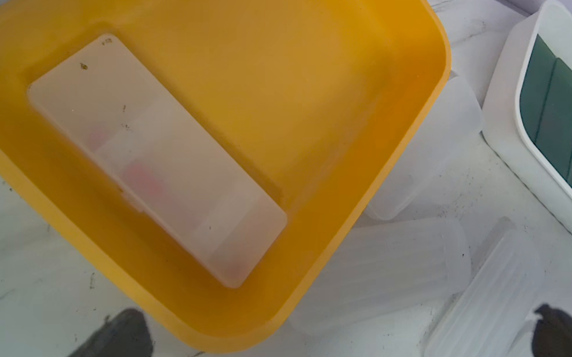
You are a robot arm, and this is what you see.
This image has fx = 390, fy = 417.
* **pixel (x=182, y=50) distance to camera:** 0.35m.
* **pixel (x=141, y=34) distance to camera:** 0.33m.
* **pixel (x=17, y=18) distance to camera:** 0.24m.
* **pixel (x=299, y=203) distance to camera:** 0.37m.
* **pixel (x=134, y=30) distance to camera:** 0.33m.
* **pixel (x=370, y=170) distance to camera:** 0.34m.
